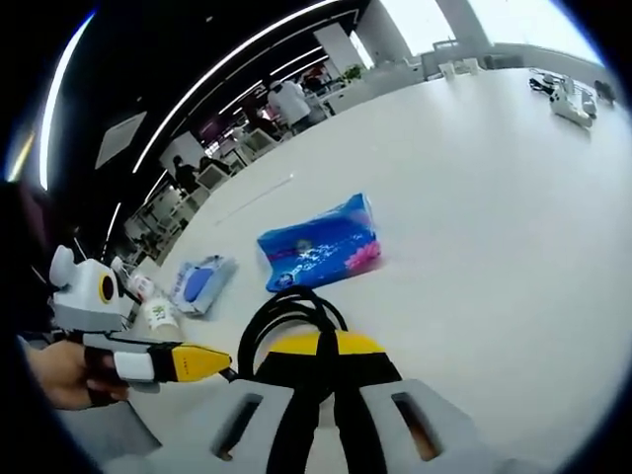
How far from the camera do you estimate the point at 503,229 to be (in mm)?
130

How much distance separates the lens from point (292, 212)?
339mm

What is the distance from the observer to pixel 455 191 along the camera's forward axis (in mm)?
189

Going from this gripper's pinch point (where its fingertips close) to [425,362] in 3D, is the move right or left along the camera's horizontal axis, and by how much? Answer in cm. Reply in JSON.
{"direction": "right", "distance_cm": 5.3}

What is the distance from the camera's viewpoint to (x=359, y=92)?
7.980ft

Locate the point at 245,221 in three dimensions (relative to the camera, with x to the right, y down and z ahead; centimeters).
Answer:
(-17.7, -4.1, 43.9)

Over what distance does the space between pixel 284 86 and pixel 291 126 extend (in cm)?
63.1

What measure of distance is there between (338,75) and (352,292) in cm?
585.1

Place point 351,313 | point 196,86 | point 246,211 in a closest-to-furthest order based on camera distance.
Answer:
point 351,313, point 246,211, point 196,86

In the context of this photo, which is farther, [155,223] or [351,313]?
[155,223]

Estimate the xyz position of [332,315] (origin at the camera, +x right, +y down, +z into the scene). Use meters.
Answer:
(0.006, 0.064, 0.169)

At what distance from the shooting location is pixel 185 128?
414.0cm

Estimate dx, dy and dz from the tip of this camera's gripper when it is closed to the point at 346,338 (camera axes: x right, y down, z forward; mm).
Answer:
(-1, -6, -32)

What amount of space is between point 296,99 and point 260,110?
2.936ft

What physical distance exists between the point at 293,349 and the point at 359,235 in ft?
0.46

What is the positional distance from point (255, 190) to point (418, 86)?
32.24 inches

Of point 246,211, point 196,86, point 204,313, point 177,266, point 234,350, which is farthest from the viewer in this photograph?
point 196,86

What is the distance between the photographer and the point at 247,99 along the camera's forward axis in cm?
267.7

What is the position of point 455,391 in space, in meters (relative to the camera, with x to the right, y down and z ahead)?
(0.078, 0.090, 0.081)

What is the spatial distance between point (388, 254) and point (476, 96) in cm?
55.2

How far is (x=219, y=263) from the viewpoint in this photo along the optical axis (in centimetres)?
34.0

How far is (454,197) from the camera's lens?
184mm

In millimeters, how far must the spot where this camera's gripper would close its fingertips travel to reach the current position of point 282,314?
77

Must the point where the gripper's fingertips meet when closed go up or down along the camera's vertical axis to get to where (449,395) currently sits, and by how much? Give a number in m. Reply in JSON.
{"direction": "down", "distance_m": 0.037}

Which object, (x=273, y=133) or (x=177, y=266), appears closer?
(x=177, y=266)

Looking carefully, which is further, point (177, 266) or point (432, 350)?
point (177, 266)

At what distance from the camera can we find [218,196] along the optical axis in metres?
0.92
